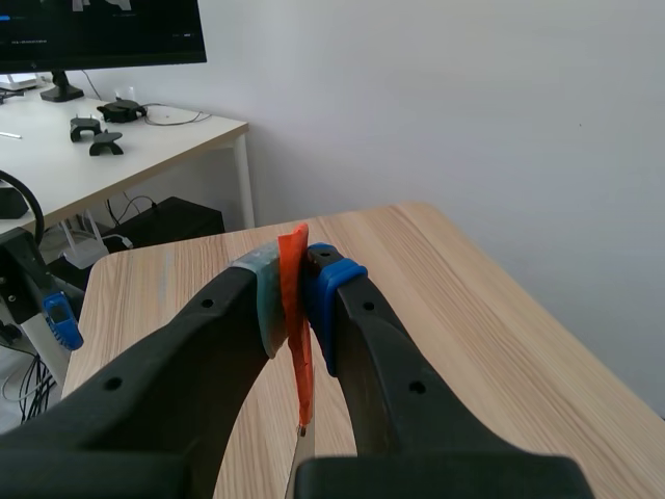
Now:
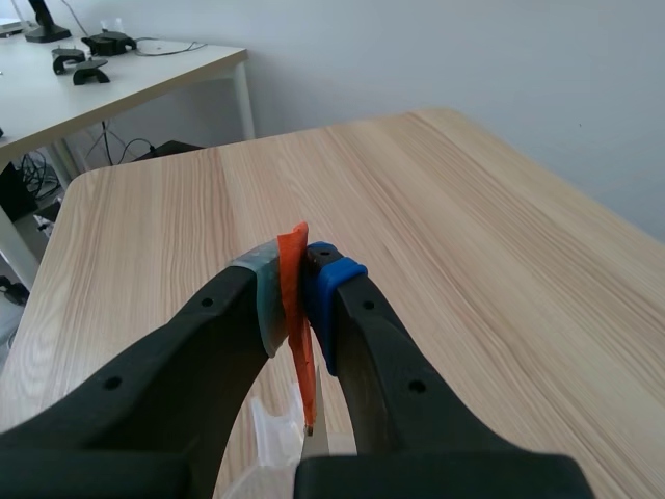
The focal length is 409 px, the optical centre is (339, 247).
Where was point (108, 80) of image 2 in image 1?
[121, 152]
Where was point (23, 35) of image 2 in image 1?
[38, 93]
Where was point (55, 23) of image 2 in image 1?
[70, 84]
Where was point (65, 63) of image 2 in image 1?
[82, 132]
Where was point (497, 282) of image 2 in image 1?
[455, 383]
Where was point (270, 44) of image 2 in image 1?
[270, 120]
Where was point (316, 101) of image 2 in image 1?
[309, 172]
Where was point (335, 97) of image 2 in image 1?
[326, 171]
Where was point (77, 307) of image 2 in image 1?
hidden
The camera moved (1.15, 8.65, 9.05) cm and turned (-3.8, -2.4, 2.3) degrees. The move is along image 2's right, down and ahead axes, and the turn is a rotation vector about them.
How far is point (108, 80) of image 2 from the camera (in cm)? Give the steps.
Match in image 1: (121, 152)
Lens distortion: small
With the camera's turn undone = (121, 152) rotated by (3.8, 2.4, -2.3) degrees = (135, 134)
Shift in y = 134 - 80 = 54 px
Pixels from centre = 134 - 247 = -113 px
Depth = (focal length * move down - pixels from centre * move ahead) / shift = (409 * 8.65 - (-113) * 9.05) / 54 = (3537.85 - (-1022.65)) / 54 = 4560.5 / 54 = 84.5 cm
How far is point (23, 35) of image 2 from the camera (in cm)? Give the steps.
Match in image 1: (38, 93)
Lens distortion: small
With the camera's turn undone = (38, 93) rotated by (3.8, 2.4, -2.3) degrees = (50, 78)
Shift in y = 78 - 35 = 43 px
Pixels from centre = 78 - 247 = -169 px
Depth = (focal length * move down - pixels from centre * move ahead) / shift = (409 * 8.65 - (-169) * 9.05) / 43 = (3537.85 - (-1529.45)) / 43 = 5067.3 / 43 = 117.8 cm
